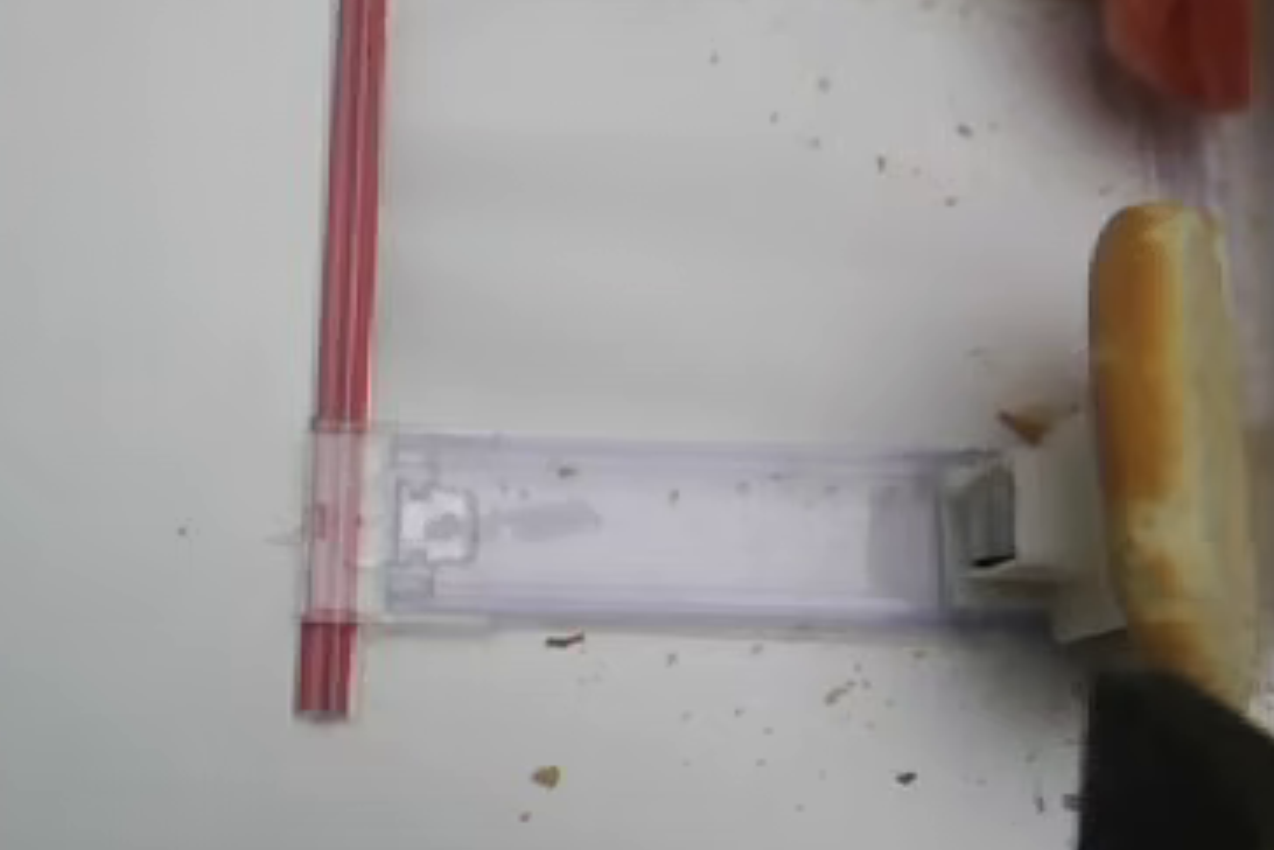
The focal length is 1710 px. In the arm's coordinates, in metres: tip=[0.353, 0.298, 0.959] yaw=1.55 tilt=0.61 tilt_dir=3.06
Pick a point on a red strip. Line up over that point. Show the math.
Red strip: pixel (320, 676)
Where the gripper would land: (464, 808)
Error right in the image ~ -0.027 m
Error up in the image ~ 0.024 m
Image right, in the arm's axes = (cos(yaw), sin(yaw)) = (cos(1.55), sin(1.55)) = (0.021, 1.000)
Image up, in the arm's axes = (-sin(yaw), cos(yaw)) = (-1.000, 0.021)
Move = error right * image right + error up * image up = -0.027 * (0.021, 1.000) + 0.024 * (-1.000, 0.021) = (-0.025, -0.026) m
Target = tip + move = (0.353, 0.298) + (-0.025, -0.026) = (0.328, 0.272) m
Length of the move = sqrt((-0.025)**2 + (-0.026)**2) = 0.036 m
Lined up to begin with (within 0.02 m)? 0.036 >= 0.02, so no
